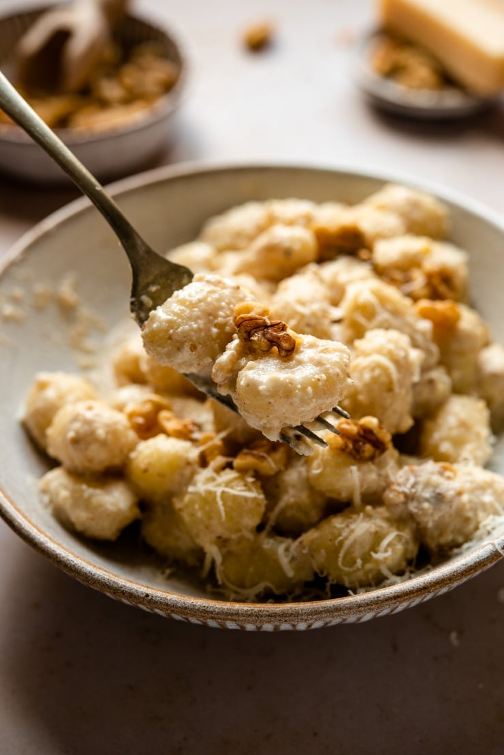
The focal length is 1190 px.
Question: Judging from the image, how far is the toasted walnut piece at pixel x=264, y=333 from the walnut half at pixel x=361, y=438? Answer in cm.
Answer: 6.2 centimetres

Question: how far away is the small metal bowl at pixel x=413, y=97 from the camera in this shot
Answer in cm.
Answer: 72.5 centimetres

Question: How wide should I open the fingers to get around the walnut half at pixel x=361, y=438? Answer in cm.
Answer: 2.3 centimetres

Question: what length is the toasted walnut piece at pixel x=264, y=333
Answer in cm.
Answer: 2.3 centimetres

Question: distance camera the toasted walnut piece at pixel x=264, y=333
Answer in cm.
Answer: 41.1 centimetres

